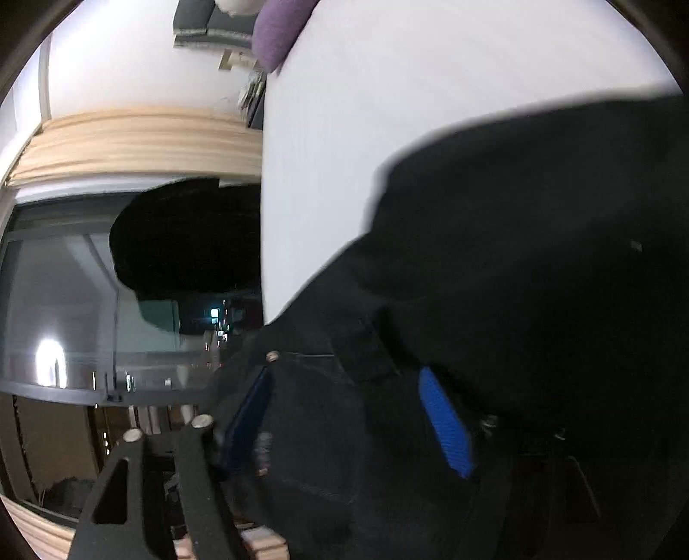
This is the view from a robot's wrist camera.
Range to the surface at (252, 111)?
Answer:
1259 mm
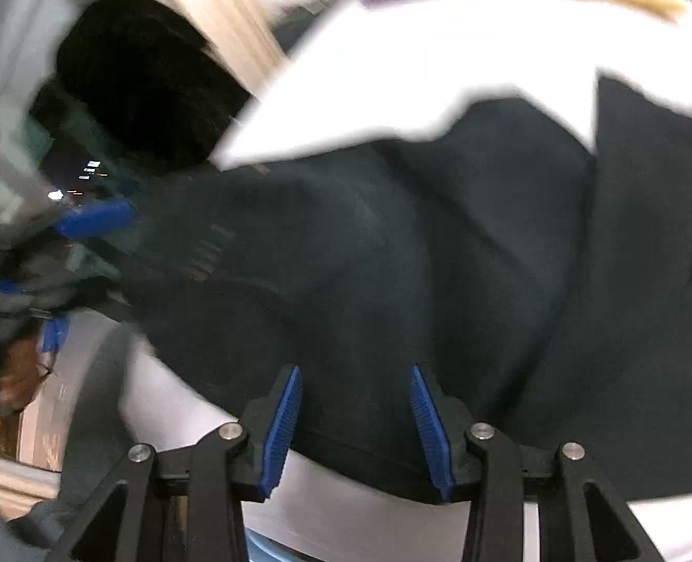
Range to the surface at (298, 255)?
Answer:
199 mm
